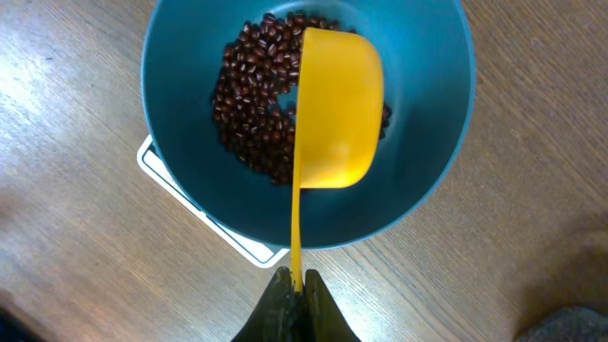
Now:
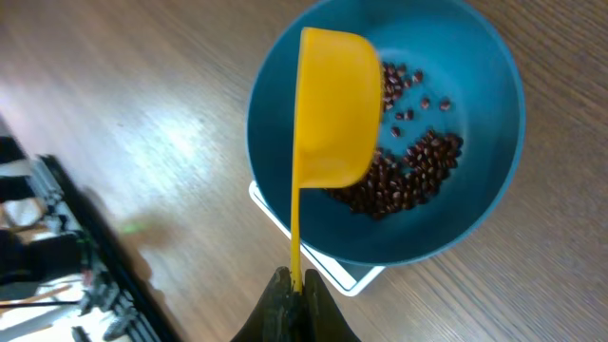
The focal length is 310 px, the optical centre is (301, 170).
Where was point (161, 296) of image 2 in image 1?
[8, 297]
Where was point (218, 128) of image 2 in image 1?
[80, 72]
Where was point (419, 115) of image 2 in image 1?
hidden
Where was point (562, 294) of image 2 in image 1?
[448, 243]
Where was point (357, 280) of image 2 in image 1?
[274, 253]
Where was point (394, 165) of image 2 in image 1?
hidden
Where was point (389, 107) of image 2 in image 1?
hidden
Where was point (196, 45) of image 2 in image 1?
out of view
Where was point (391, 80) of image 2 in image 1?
hidden
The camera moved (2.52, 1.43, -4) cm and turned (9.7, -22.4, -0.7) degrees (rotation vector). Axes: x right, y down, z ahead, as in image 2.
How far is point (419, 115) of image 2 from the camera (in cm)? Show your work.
Match in image 1: hidden, so can't triangulate
Depth ≈ 22.9 cm
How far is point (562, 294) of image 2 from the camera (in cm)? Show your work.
Match in image 1: (448, 243)
Lens distortion: small
With the camera's turn undone = (448, 243) rotated by (-9.7, 22.4, 0.7) degrees = (662, 344)
Disparity in x = 662 - 562 = 100 px
Pixels from centre = 662 - 301 = 361 px
Depth = (focal length × move right - pixels from centre × move ahead) / disparity = (310 × 2.52 - 361 × (-4)) / 100 = (781.2 - (-1444)) / 100 = 2225.2 / 100 = 22.3 cm
